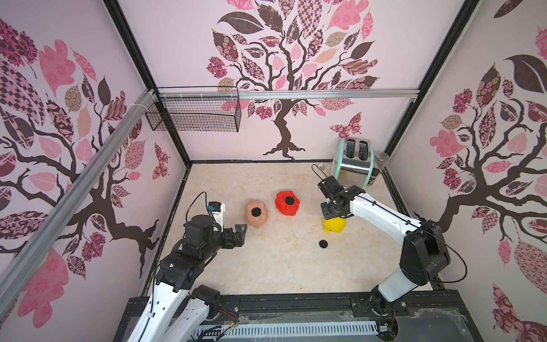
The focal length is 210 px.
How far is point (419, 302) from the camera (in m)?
0.78
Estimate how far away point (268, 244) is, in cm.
91.3
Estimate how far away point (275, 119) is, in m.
1.08
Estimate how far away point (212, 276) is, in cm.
82.9
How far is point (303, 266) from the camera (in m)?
0.86
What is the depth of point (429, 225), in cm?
47.2
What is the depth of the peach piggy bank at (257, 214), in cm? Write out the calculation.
Endpoints: (257, 200), (257, 228)
True size: about 12.9 cm
Size in the image = 228 - 200 = 28 px
Distance = focal length * true size / size in the image = 210 * 12.9 / 28 = 96.8 cm
